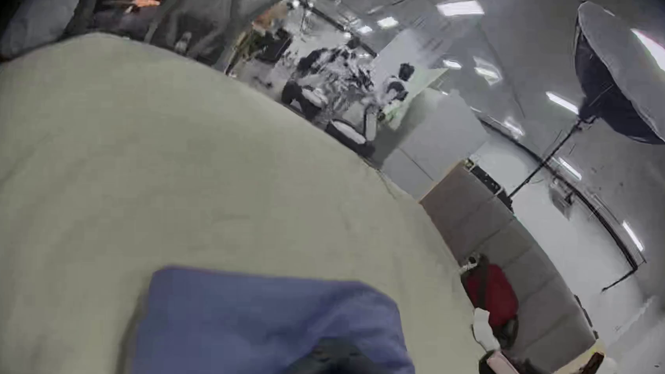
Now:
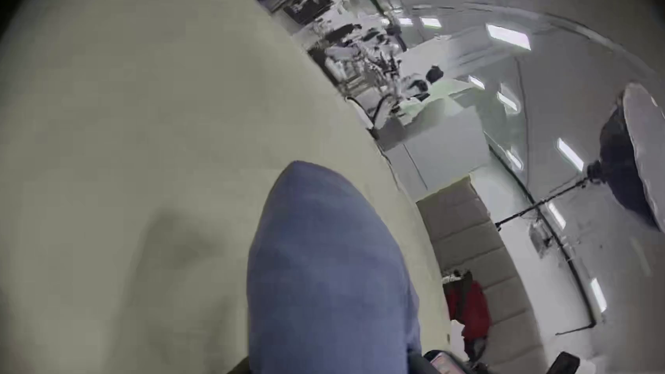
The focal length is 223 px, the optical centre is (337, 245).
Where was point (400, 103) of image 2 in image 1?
[383, 110]
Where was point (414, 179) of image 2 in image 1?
[418, 177]
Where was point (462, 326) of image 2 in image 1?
[487, 312]
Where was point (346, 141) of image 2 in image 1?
[314, 169]
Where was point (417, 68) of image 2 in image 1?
[389, 71]
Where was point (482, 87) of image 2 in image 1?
[457, 66]
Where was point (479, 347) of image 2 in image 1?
[512, 329]
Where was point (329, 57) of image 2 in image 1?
[304, 88]
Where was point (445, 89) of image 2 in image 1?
[422, 82]
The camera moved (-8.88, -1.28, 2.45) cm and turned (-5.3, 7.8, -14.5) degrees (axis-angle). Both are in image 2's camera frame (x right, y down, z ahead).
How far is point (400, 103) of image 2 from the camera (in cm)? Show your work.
Same point in image 1: (383, 110)
Lens distortion: too large to triangulate
Estimated depth ~ 242.0 cm
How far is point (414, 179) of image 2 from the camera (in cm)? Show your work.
Same point in image 1: (418, 177)
Lens distortion: too large to triangulate
Estimated depth ~ 318.4 cm
